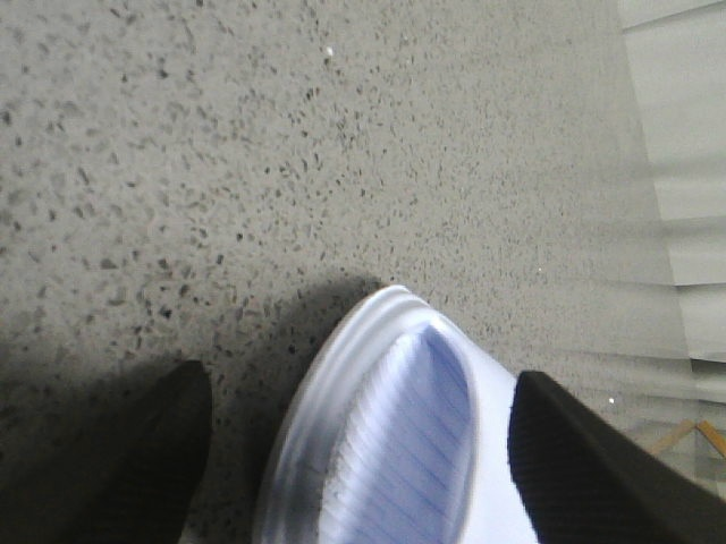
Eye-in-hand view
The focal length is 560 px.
I'd like the distance from the camera to the spot at (x=675, y=489).
7.5 cm

What margin of depth does the slipper at pixel (x=398, y=453) have over the spot at (x=285, y=477)?
4.4 cm

Say the depth of the spot at (x=203, y=147).
13.1 cm

